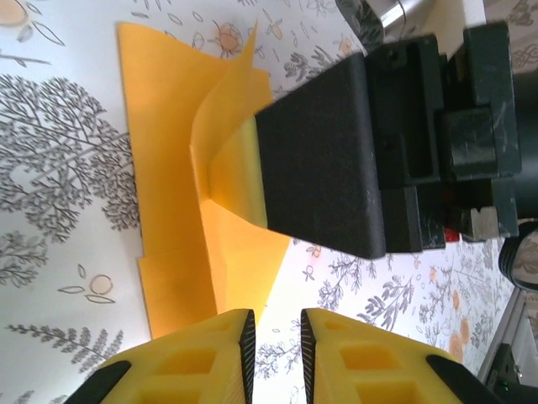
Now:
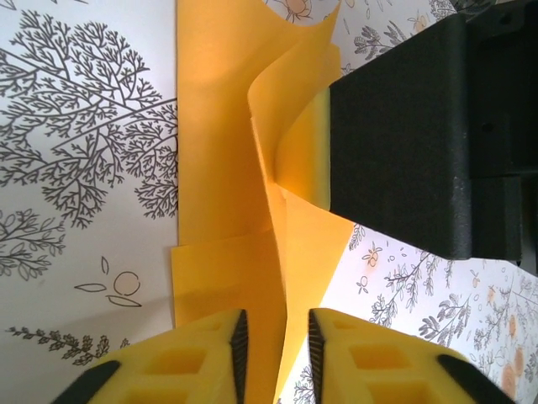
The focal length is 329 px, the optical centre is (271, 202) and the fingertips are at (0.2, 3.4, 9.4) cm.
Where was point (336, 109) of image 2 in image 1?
[264, 136]
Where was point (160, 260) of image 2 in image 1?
[127, 264]
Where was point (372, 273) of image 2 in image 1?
[317, 263]
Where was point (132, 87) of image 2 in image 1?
[93, 127]
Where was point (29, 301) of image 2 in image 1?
[22, 304]
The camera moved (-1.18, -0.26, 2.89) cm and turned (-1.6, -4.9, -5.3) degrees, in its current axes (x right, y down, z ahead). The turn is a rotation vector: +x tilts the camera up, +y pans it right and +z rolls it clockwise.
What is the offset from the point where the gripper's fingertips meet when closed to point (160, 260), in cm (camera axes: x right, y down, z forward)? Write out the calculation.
In image 1: (127, 264)
Lens distortion: small
Corrected for the turn = (127, 264) rotated by (1.6, 4.9, 5.3) degrees = (155, 241)
Parallax in y = 241 - 260 = -19 px
Pixels from centre = 241 - 202 = 39 px
Depth = (focal length * move down - pixels from centre * move ahead) / parallax = (329 * (-0.26) - 39 * 2.89) / (-19) = (-85.54 - 112.71) / (-19) = -198.25 / (-19) = 10.4 cm
Right of the camera = (x - centre x) * depth / focal length = (160 - 271) * 10.4 / 329 = -3.5 cm
Down from the camera = (y - centre y) * depth / focal length = (260 - 202) * 10.4 / 329 = 1.8 cm
From the fingertips = (right, down, depth) - fingertips = (-3.5, 1.8, 10.4) - (0.2, 3.4, 9.4) = (-3.7, -1.6, 1.0) cm
Would closing now pinch that exact spot? no
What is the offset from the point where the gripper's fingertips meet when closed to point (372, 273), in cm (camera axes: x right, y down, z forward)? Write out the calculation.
In image 1: (317, 263)
Lens distortion: small
Corrected for the turn = (317, 263) rotated by (1.6, 4.9, 5.3) degrees = (340, 260)
Parallax in x = 340 - 372 = -32 px
Pixels from centre = 340 - 271 = 69 px
Depth = (focal length * move right - pixels from centre * move ahead) / parallax = (329 * (-1.18) - 69 * 2.89) / (-32) = (-388.22 - 199.41) / (-32) = -587.63 / (-32) = 18.4 cm
Right of the camera = (x - centre x) * depth / focal length = (372 - 271) * 18.4 / 329 = 5.6 cm
Down from the camera = (y - centre y) * depth / focal length = (273 - 202) * 18.4 / 329 = 4.0 cm
From the fingertips = (right, down, depth) - fingertips = (5.6, 4.0, 18.4) - (0.2, 3.4, 9.4) = (5.4, 0.6, 9.0) cm
Would closing now pinch that exact spot? no
